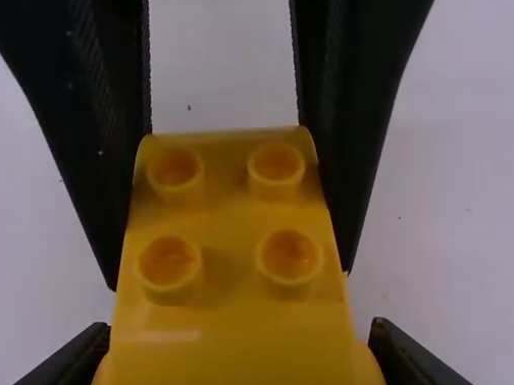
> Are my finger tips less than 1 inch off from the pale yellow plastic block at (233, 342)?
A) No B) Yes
A
